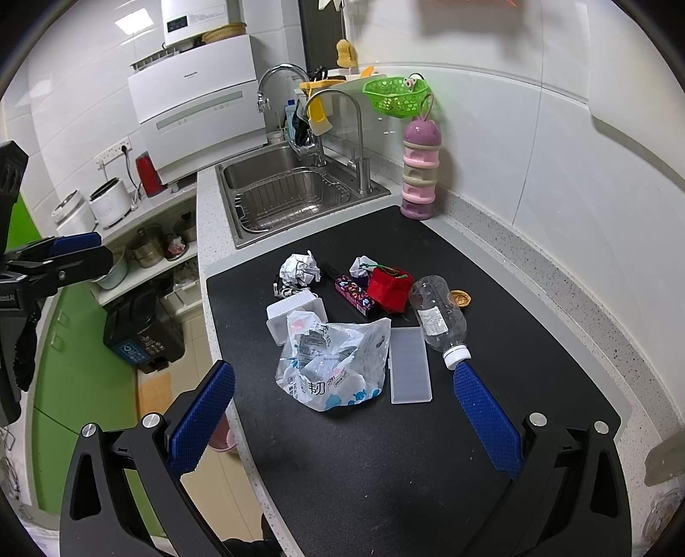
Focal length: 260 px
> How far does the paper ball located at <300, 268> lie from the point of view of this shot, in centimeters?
About 40.5 cm
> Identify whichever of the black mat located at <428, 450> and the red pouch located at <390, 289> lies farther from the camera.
The red pouch
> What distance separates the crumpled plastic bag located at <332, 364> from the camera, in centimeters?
About 29.5 cm
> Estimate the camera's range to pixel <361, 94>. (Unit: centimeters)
About 48.1 cm
